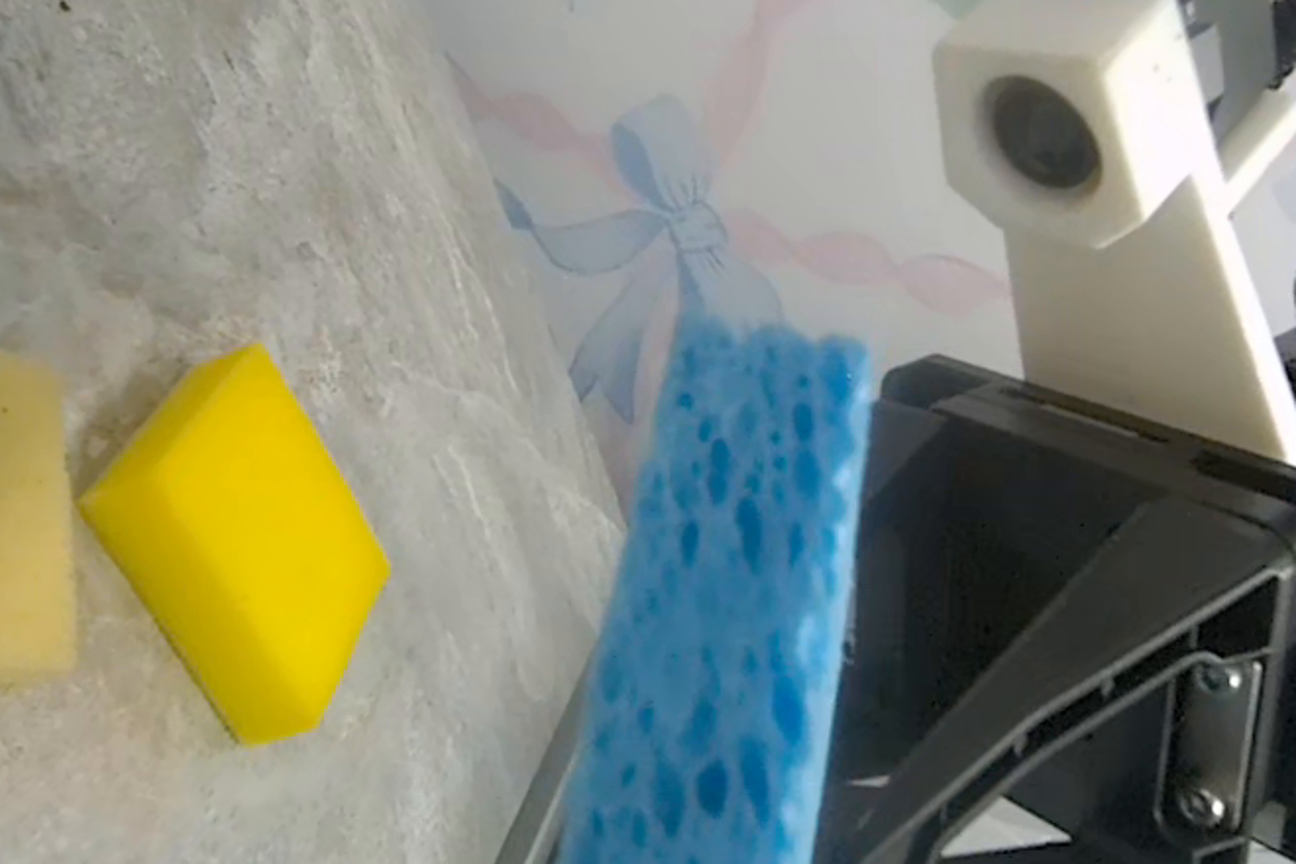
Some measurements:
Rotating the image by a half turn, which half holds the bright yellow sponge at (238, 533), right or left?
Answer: Right
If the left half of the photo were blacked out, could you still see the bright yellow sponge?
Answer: No
